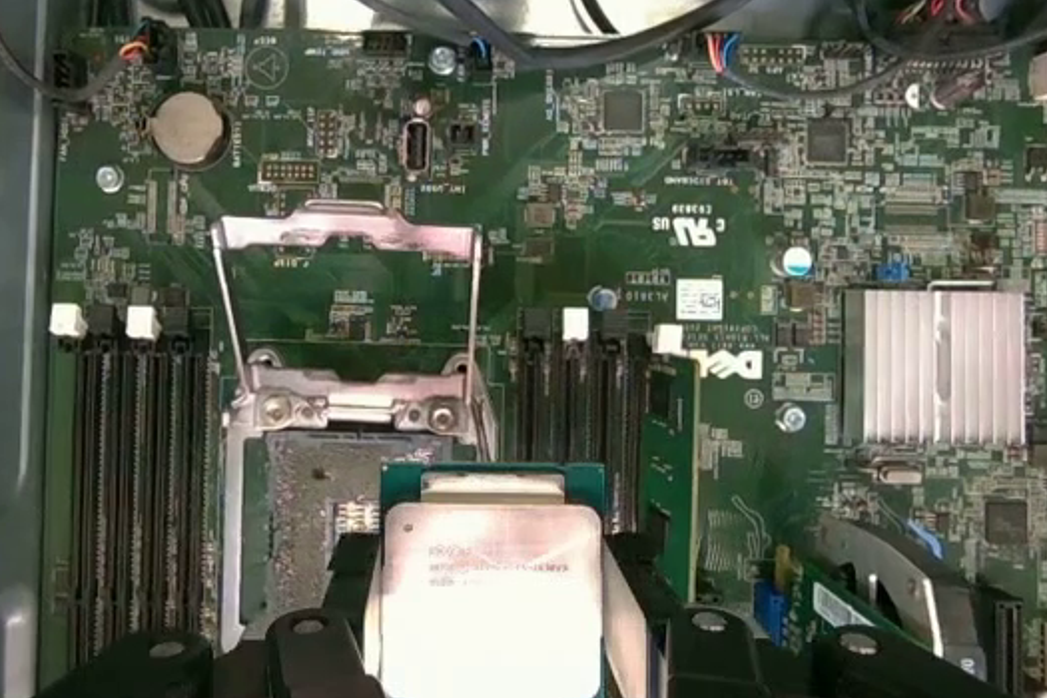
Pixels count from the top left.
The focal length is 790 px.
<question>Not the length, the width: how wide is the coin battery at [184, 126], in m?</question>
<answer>0.022m.</answer>
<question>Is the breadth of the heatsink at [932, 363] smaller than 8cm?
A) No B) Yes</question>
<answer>B</answer>
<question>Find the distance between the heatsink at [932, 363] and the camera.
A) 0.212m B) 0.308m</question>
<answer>A</answer>
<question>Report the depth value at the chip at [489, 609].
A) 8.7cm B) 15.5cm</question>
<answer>B</answer>
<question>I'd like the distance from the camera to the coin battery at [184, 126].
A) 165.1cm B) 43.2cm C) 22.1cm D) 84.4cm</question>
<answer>C</answer>
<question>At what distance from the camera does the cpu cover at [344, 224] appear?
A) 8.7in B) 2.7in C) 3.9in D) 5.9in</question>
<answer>A</answer>
